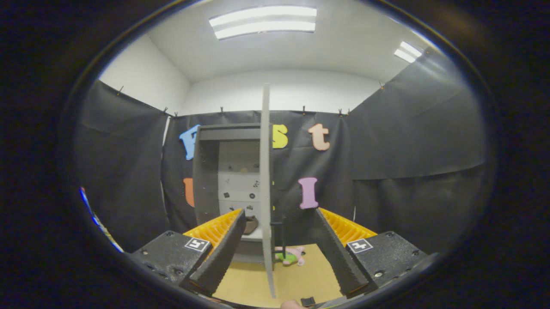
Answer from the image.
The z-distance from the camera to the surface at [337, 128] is 119.6 centimeters.
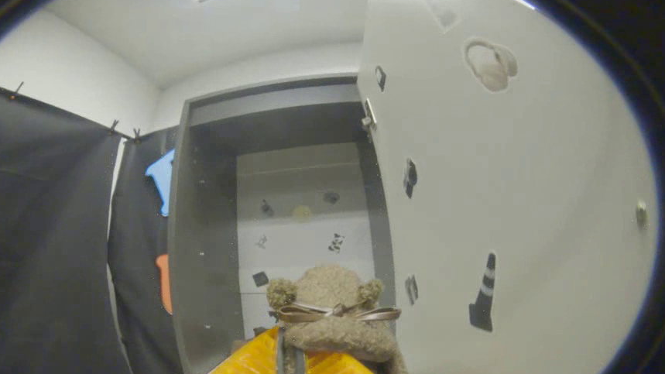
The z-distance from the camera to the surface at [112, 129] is 82.3 centimeters.
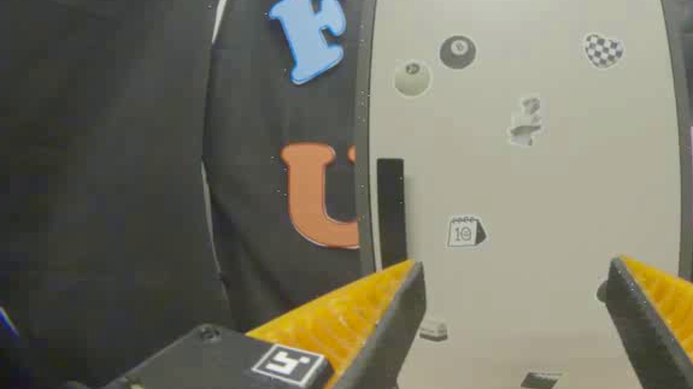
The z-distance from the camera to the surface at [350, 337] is 11.2 centimeters.
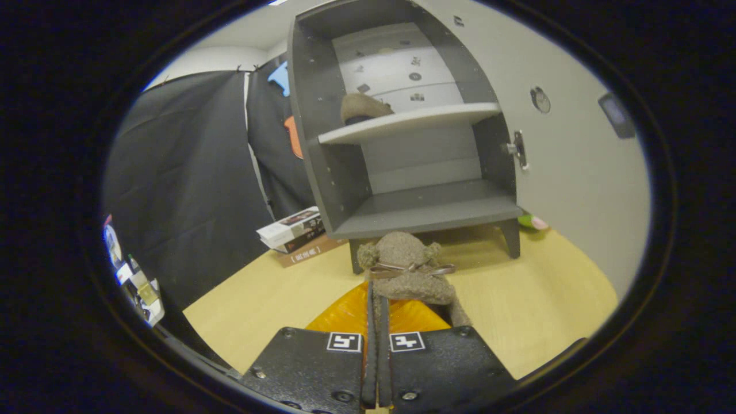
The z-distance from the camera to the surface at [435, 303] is 10.9 centimeters.
